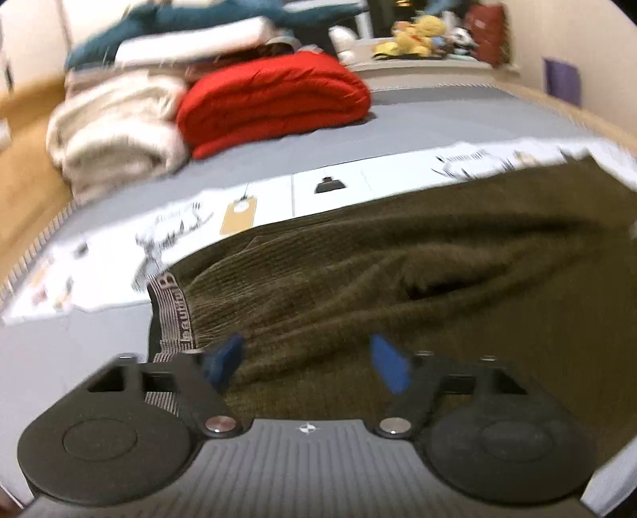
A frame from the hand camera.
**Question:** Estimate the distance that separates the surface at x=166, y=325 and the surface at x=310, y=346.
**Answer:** The surface at x=310, y=346 lies at a distance from the surface at x=166, y=325 of about 171 millimetres.

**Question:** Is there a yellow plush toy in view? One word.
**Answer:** Yes

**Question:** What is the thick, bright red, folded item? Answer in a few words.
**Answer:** A folded red blanket

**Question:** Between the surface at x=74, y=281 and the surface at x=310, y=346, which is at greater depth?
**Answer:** For the surface at x=74, y=281 versus the surface at x=310, y=346, the deeper object is the surface at x=74, y=281.

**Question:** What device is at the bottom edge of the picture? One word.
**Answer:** Gripper

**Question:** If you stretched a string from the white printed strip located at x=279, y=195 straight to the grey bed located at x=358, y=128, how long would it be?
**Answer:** As the crow flies, the white printed strip located at x=279, y=195 to the grey bed located at x=358, y=128 is 415 millimetres.

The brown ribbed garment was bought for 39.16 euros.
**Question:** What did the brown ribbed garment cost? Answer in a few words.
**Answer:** 39.16 euros

